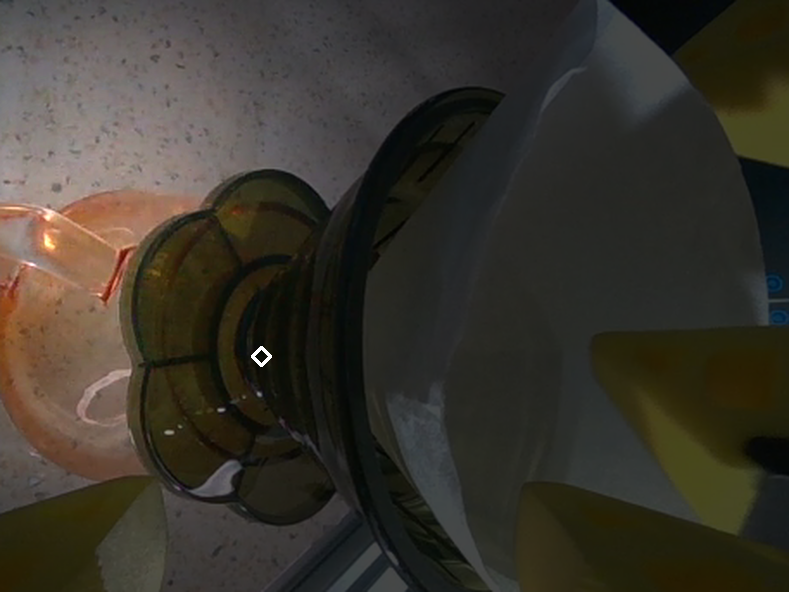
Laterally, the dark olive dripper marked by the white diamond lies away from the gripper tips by 1.9 centimetres to the left.
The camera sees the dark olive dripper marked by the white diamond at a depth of 16.2 centimetres.
